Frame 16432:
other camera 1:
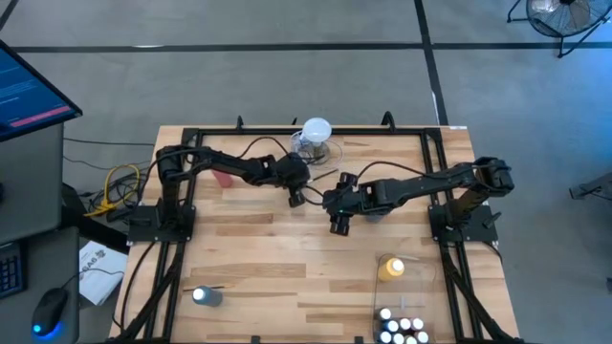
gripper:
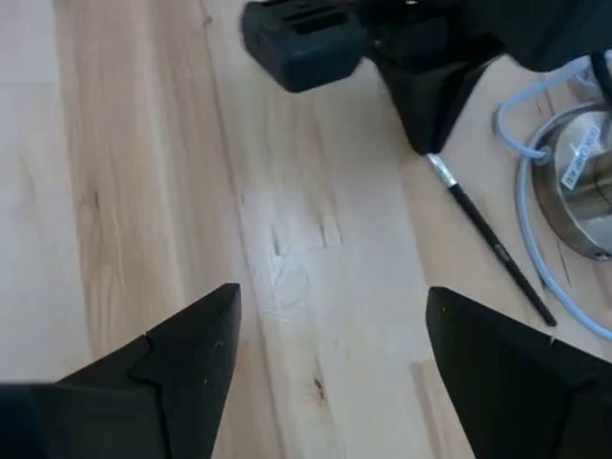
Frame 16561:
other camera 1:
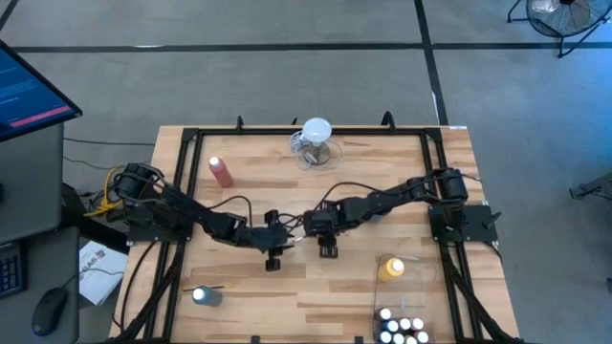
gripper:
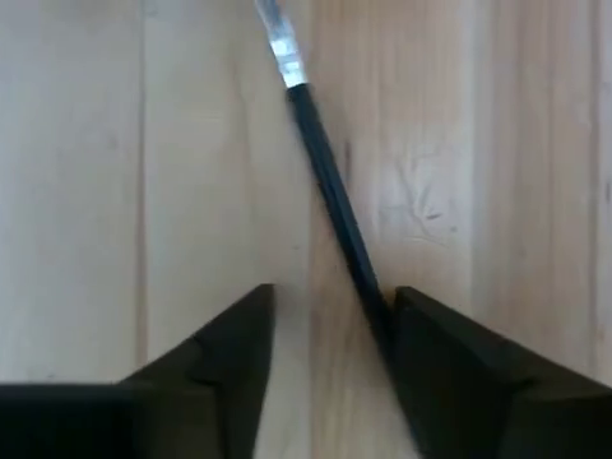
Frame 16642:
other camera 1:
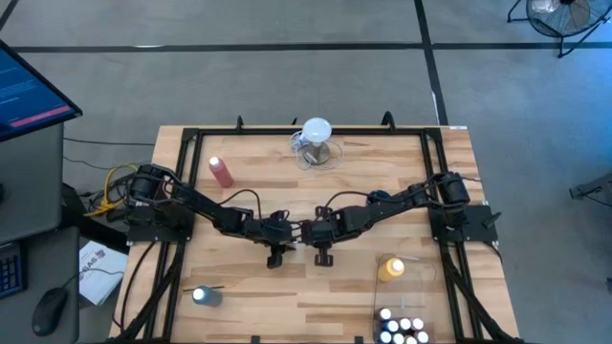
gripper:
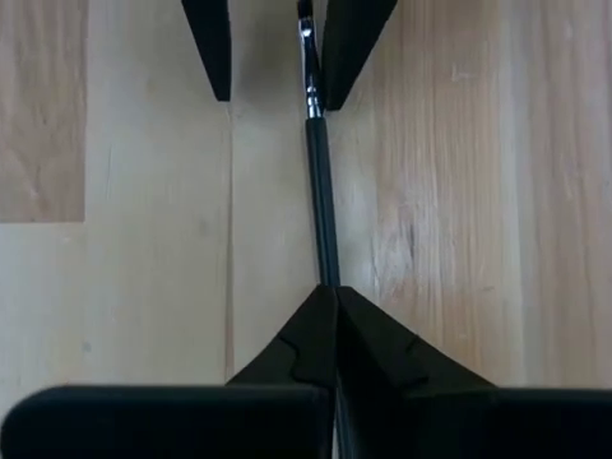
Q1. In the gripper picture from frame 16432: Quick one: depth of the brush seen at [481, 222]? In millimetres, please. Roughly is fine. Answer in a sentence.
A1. The brush seen at [481, 222] appears at a camera distance of 251 mm.

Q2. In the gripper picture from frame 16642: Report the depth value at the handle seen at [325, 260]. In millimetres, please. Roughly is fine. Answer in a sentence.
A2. The depth of the handle seen at [325, 260] is 120 mm.

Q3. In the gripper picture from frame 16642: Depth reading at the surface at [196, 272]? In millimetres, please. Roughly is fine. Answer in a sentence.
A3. The distance from the camera to the surface at [196, 272] is 121 mm.

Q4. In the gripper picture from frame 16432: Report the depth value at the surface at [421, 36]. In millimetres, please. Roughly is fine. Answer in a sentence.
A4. From the look of it, the surface at [421, 36] is 184 mm from the camera.

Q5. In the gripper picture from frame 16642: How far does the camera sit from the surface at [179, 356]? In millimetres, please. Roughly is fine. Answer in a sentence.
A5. Relative to the camera, the surface at [179, 356] sits at a depth of 119 mm.

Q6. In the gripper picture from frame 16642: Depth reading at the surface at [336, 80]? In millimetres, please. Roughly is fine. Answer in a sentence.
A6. The surface at [336, 80] has a depth from the camera of 103 mm.

